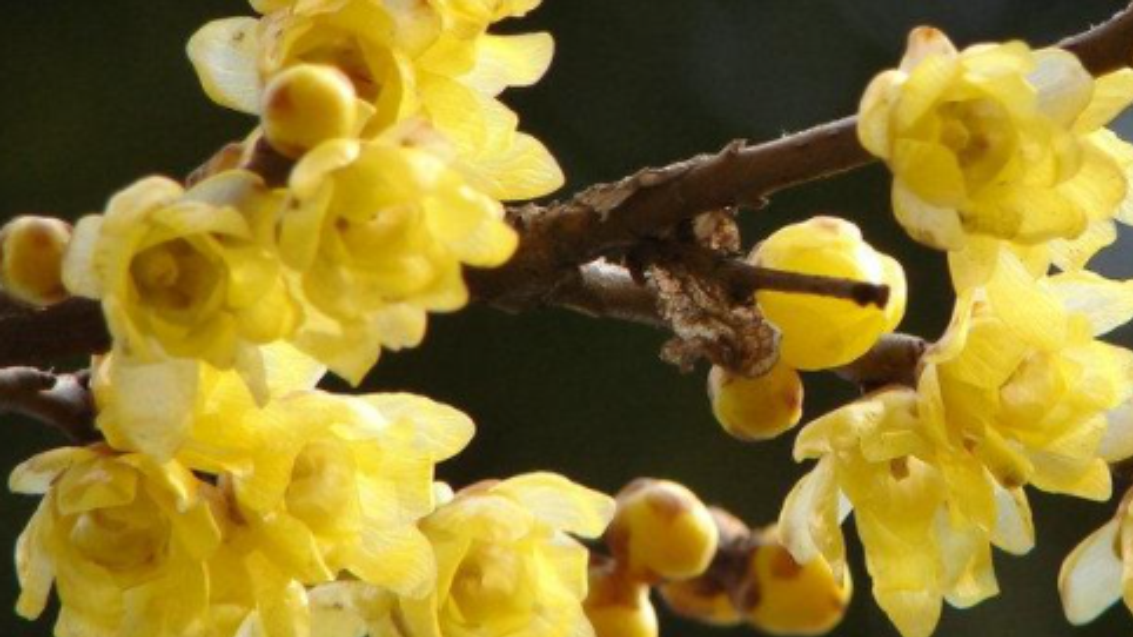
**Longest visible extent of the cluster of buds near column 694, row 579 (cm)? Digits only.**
2.2

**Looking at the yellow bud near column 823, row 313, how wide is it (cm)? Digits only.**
1.1

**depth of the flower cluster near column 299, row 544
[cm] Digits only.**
27.2

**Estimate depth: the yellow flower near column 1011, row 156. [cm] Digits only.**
25.8

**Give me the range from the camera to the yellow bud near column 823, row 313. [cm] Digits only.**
27.2

